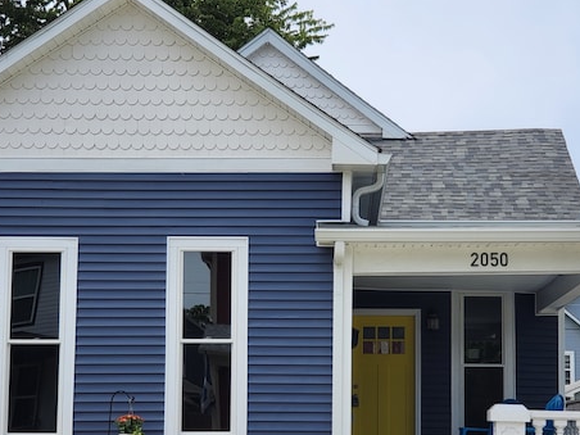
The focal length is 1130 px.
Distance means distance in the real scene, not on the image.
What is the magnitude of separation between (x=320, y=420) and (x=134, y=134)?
369 cm

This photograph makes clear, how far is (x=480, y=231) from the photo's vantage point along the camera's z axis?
38.6ft

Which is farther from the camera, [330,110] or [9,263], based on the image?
[330,110]

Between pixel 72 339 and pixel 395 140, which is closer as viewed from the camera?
pixel 72 339

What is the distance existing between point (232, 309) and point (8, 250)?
2.52 m

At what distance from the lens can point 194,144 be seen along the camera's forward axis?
40.4 feet

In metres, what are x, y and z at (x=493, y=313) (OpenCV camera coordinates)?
(2.72, 1.29, 15.06)

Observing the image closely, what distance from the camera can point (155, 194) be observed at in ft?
40.3

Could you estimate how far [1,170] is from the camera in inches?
485

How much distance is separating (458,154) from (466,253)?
4033 mm

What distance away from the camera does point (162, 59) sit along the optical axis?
12.4 meters

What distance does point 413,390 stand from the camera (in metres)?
14.9

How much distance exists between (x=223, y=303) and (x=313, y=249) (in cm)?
113

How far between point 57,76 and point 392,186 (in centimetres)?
476

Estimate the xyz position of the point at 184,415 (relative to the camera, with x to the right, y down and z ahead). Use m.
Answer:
(-1.13, 2.10, 11.96)

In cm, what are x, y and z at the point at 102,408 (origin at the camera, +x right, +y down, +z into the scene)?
(-200, 203, 1193)

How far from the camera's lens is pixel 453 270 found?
478 inches

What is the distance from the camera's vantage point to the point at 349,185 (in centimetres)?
1218

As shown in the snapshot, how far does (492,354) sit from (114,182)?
5719 mm

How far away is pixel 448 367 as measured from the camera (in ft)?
48.8

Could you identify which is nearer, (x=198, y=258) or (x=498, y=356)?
(x=198, y=258)
